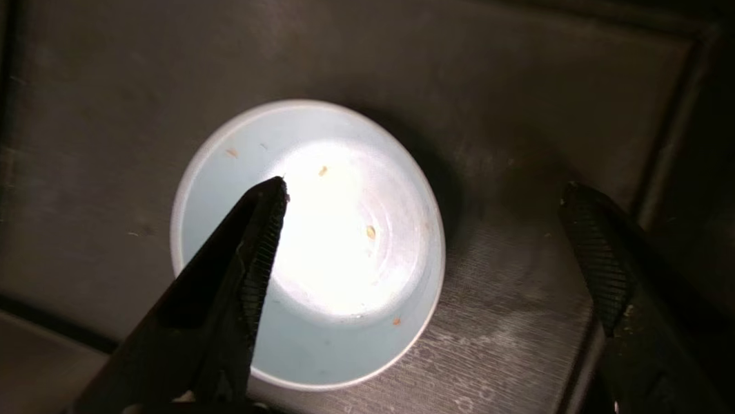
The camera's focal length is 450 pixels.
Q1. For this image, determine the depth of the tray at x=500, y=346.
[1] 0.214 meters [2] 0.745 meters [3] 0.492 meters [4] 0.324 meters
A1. 1

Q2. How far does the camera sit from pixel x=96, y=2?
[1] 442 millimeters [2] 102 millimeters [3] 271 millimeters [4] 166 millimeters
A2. 3

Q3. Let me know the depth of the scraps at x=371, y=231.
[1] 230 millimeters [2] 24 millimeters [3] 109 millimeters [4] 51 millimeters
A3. 1

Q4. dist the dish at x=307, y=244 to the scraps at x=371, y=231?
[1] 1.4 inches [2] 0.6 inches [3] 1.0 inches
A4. 1

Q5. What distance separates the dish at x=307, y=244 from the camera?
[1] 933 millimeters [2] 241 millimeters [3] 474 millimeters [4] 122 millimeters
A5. 2

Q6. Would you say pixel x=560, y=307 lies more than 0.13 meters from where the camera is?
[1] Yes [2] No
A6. 1

